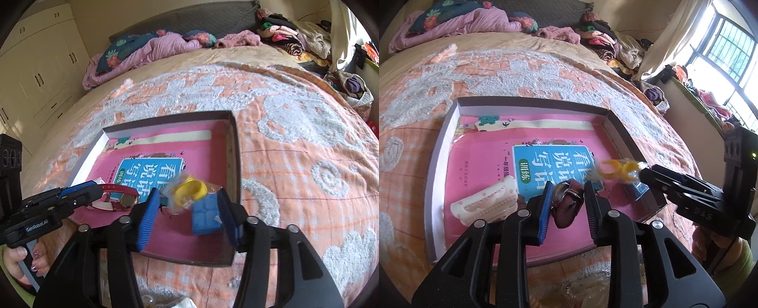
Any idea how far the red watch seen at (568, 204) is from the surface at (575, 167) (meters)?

0.109 m

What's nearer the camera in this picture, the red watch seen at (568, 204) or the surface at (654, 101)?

the red watch seen at (568, 204)

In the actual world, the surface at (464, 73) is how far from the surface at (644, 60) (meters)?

1.750 m

